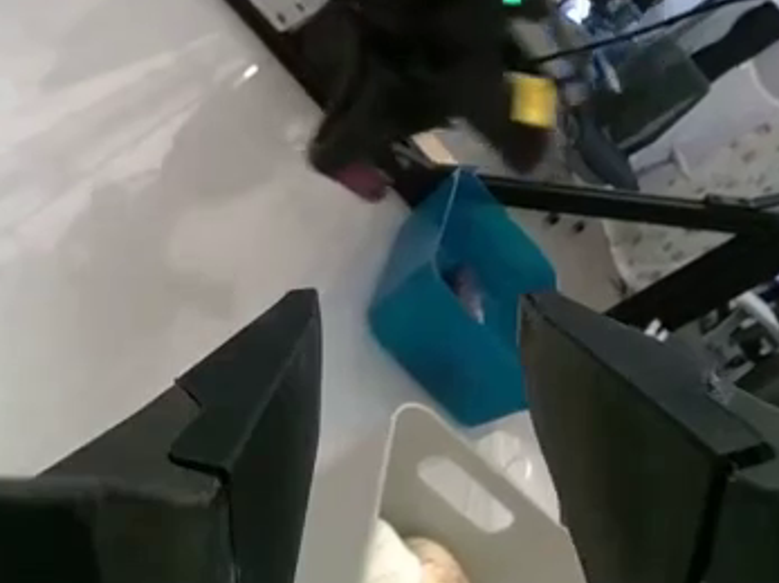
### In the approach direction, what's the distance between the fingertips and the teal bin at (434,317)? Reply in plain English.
In the gripper's forward direction, the gap from the tips to the teal bin at (434,317) measures 0.309 m.

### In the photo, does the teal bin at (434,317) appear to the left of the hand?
No.

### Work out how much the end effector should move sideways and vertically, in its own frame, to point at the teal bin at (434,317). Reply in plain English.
In the end effector's frame, pointing the fingers straight at the teal bin at (434,317) calls for a shift of 0.043 m to the right and 0.168 m down.

